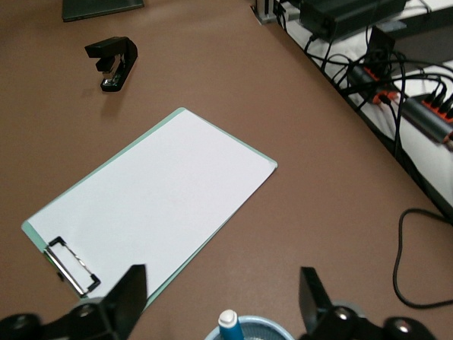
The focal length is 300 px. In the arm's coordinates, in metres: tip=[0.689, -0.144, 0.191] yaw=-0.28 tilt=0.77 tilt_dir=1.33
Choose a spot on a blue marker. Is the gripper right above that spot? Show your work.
Blue marker: at (230, 328)
Where the gripper would land: (234, 308)
Gap right in the image ≈ -0.003 m
Gap up in the image ≈ -0.014 m
Image right, in the arm's axes = (cos(yaw), sin(yaw)) = (cos(-0.28), sin(-0.28)) = (0.961, -0.276)
Image up, in the arm's axes = (-sin(yaw), cos(yaw)) = (0.276, 0.961)
Move = gap right × image right + gap up × image up = -0.003 × (0.961, -0.276) + (-0.014) × (0.276, 0.961) = (-0.007, -0.013) m
New position = tip + move = (0.689, -0.144) + (-0.007, -0.013) = (0.682, -0.157) m
Length of the move = √((-0.007)² + (-0.013)²) = 0.015 m
Lined up (within 0.02 m)? 0.015 < 0.02, so yes
